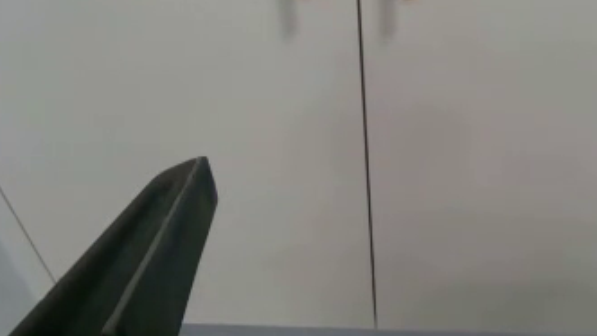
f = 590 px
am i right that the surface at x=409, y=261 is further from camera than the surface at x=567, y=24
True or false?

true

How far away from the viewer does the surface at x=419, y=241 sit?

60.5 cm

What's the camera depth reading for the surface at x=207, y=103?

53.1 cm

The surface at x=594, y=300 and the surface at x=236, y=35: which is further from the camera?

the surface at x=594, y=300

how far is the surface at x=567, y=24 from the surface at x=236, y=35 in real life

26.2 cm

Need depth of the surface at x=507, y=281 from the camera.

62.7 cm

